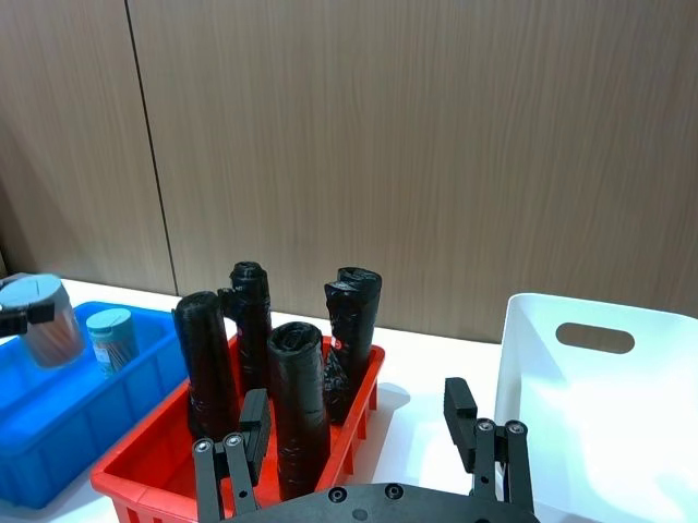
Q: Compute the depth of the surface at 245,155 in camera coordinates.
A: 0.628 metres
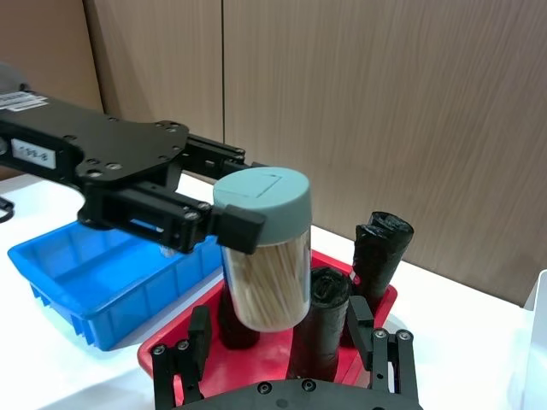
Q: Compute the depth of the surface at 189,134 in camera coordinates.
A: 0.212 metres
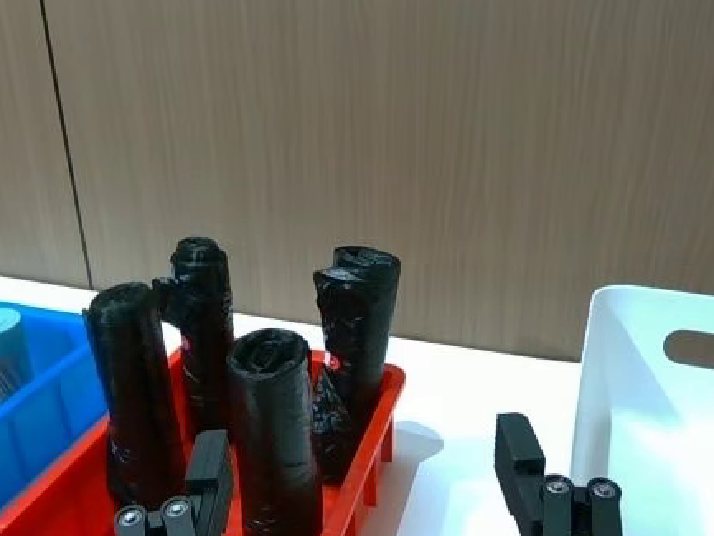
Q: Compute the depth of the surface at 465,159 in camera coordinates.
A: 0.574 metres
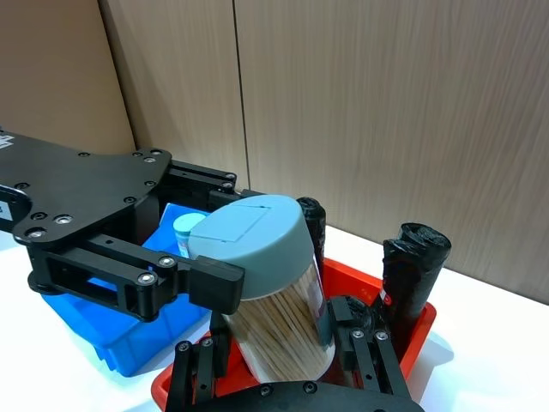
Q: Compute the depth of the surface at 501,50 in camera coordinates.
A: 0.361 metres
